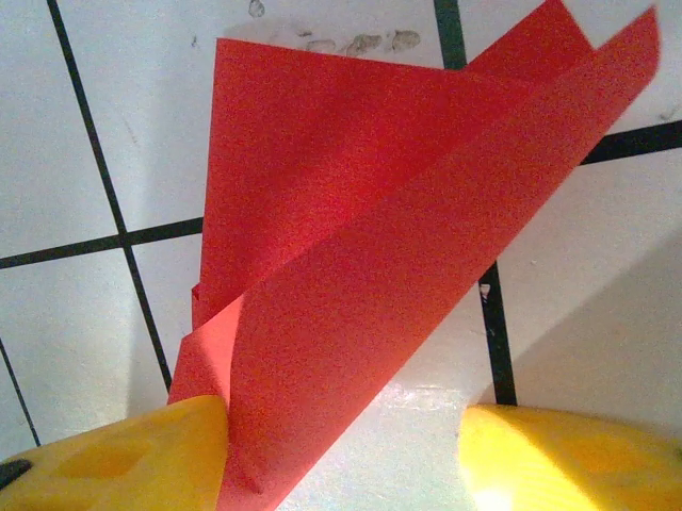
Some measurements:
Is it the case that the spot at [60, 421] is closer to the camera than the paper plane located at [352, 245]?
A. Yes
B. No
B

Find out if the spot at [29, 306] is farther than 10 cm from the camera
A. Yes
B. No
A

